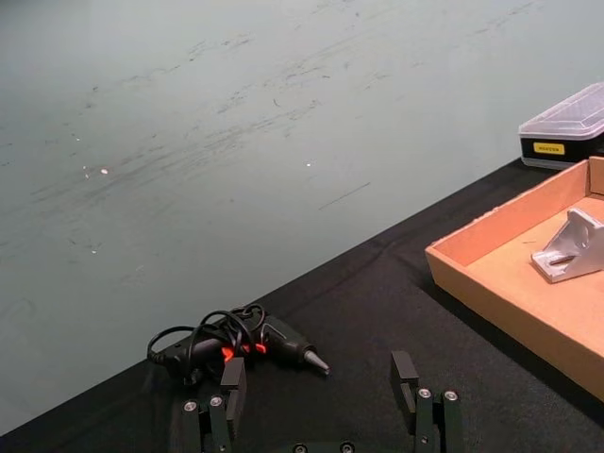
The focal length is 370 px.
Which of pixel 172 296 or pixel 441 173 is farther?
pixel 441 173

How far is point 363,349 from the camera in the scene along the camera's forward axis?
1.003 ft

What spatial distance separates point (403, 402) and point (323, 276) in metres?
0.27

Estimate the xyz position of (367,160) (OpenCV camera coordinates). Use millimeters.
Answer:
(125, -117, 725)

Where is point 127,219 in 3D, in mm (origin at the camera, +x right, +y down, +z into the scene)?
(-294, -3, 620)

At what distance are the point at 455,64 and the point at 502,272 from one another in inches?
21.41

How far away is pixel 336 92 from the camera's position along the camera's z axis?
2.185ft

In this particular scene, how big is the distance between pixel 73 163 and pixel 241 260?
31.9 centimetres

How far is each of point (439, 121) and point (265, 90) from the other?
0.36 meters

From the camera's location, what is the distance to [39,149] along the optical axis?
55.6 cm

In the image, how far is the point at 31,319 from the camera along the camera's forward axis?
24.44 inches

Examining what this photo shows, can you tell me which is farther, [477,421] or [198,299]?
[198,299]

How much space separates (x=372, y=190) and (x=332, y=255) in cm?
15.4

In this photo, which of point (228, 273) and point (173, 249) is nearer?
point (173, 249)

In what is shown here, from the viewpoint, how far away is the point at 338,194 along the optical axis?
28.56 inches

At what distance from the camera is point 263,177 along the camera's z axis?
670mm

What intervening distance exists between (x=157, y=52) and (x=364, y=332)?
0.51 metres

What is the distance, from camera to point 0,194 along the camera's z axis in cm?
55.8

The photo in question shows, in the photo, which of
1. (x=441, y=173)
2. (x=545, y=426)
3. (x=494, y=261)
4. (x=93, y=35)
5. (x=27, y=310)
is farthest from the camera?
(x=441, y=173)

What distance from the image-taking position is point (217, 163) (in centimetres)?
63.8

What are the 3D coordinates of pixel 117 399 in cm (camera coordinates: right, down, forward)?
(-18.0, 17.3, 35.7)

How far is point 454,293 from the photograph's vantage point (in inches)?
12.51

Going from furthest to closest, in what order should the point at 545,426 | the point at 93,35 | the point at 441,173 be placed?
the point at 441,173 → the point at 93,35 → the point at 545,426
